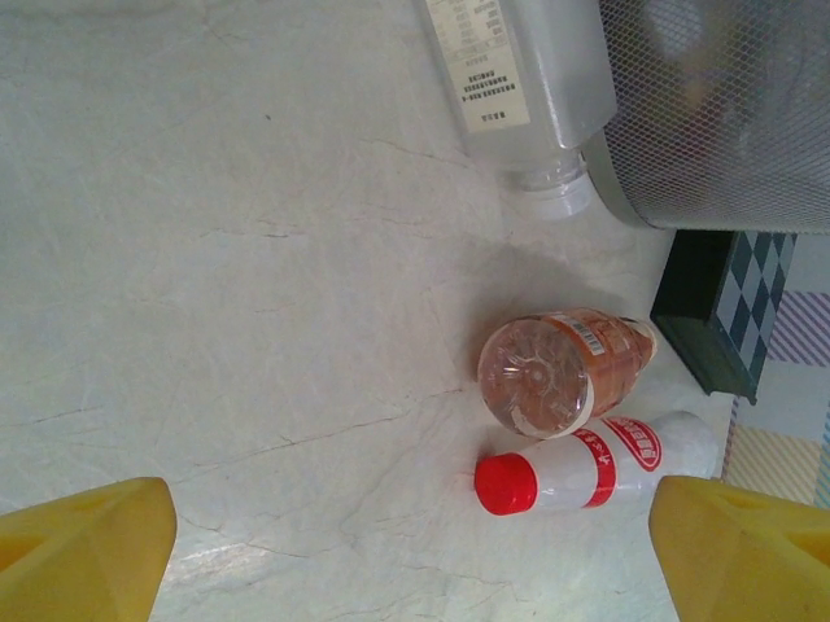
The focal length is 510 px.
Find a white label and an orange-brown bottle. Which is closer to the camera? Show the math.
White label: at (471, 31), depth: about 19.7 cm
Orange-brown bottle: at (554, 369), depth: about 22.6 cm
Depths: 19.7 < 22.6
Closer: white label
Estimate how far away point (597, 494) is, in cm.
28.3
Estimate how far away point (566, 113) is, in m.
0.203
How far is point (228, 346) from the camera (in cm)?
17.7
